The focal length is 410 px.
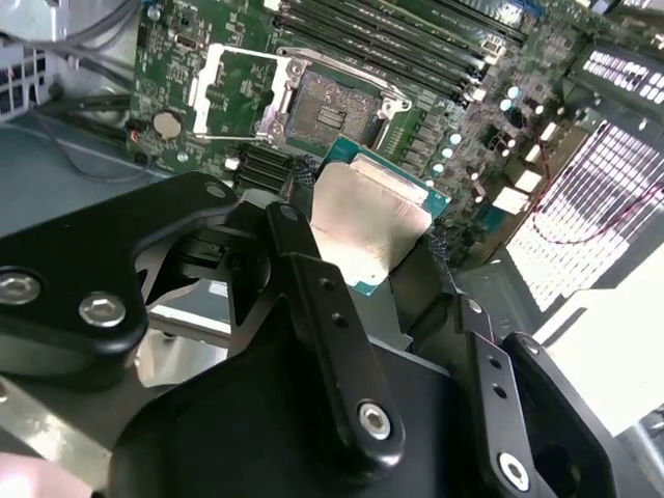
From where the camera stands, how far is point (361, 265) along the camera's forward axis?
0.157 m

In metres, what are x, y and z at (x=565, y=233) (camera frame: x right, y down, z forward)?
(0.155, -0.009, 0.269)

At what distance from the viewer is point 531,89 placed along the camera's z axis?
29.2 cm

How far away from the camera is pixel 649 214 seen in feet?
0.700

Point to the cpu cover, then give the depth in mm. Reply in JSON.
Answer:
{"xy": [233, 94], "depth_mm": 300}

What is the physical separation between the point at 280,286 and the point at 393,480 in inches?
1.71

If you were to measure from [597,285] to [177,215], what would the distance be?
22.6cm

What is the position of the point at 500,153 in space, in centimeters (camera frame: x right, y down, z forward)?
(13.1, -7.2, 31.6)

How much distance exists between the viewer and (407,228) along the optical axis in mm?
147

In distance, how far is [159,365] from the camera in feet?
1.315

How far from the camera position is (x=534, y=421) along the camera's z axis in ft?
0.324

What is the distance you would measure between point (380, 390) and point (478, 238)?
1.027 feet

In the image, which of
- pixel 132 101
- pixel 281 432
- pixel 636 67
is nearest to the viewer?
pixel 281 432

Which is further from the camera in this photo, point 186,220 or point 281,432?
point 186,220

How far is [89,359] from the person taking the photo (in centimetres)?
5.6

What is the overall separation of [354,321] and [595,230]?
9.04 inches

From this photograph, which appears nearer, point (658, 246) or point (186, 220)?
point (186, 220)

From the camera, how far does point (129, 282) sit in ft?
0.221
